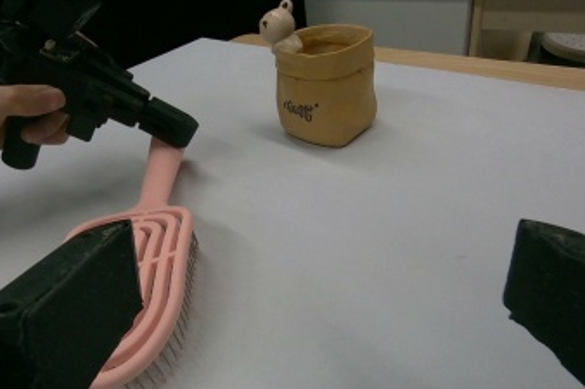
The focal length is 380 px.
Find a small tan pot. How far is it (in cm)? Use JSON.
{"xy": [326, 99], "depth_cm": 28.1}
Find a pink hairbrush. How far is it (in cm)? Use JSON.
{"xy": [137, 367], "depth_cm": 15.2}
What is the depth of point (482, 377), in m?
0.152
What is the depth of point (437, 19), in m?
1.337
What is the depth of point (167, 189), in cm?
26.8
